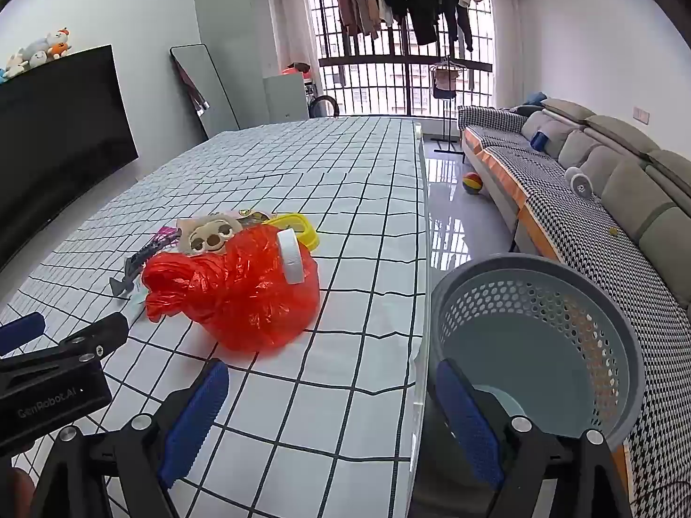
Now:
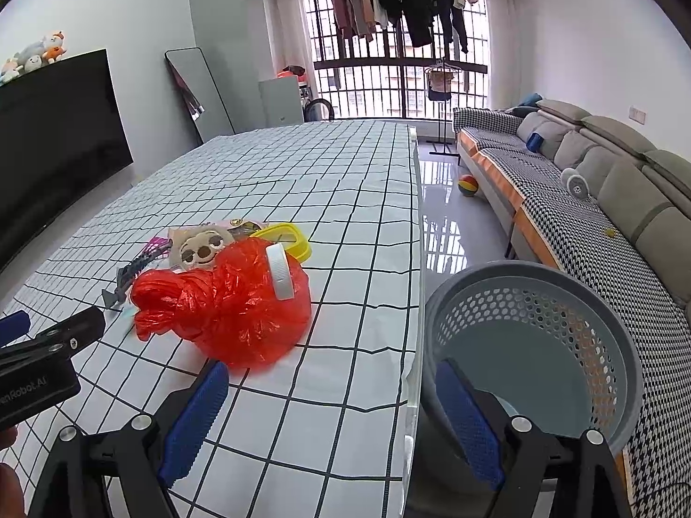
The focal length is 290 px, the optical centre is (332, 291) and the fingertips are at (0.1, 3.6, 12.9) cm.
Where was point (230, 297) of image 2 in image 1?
[241, 280]
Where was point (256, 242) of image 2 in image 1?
[267, 229]
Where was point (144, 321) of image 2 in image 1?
[155, 302]
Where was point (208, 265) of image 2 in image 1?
[218, 252]
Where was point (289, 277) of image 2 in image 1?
[300, 261]
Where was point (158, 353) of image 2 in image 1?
[166, 338]
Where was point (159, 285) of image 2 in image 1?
[172, 266]
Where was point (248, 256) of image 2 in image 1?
[258, 242]
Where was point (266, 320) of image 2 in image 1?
[276, 304]
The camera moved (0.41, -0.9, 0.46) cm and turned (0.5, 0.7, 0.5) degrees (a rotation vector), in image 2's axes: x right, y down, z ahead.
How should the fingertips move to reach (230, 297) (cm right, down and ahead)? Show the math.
In image 1: (241, 280)
Lens distortion: too large to triangulate
Depth ≈ 18.3 cm
Right of the camera ≈ -6.7 cm
Down from the camera ≈ 0.4 cm
Offset = (right, down, depth) - fingertips = (-6.7, 0.4, 18.3) - (0.1, 3.6, 12.9) = (-6.8, -3.2, 5.4) cm
Is that point where the fingertips would close? no
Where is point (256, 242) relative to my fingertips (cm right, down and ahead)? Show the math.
In image 1: (267, 229)
Lens distortion: small
Without the rotation = (267, 229) rotated by (-0.5, -0.7, -0.5) degrees = (263, 232)
Shift in y = 232 - 242 = -10 px
Pixels from centre = 232 - 291 = -59 px
Depth = (focal length × move down - pixels from centre × move ahead) / shift = (290 × (-0.9) - (-59) × 0.46) / (-10) = (-261 - (-27.14)) / (-10) = -233.86 / (-10) = 23.4 cm
Right of the camera ≈ -6.3 cm
Down from the camera ≈ -4.0 cm
Offset = (right, down, depth) - fingertips = (-6.3, -4.0, 23.4) - (0.1, 3.6, 12.9) = (-6.4, -7.6, 10.5) cm
Is that point where the fingertips would close? no
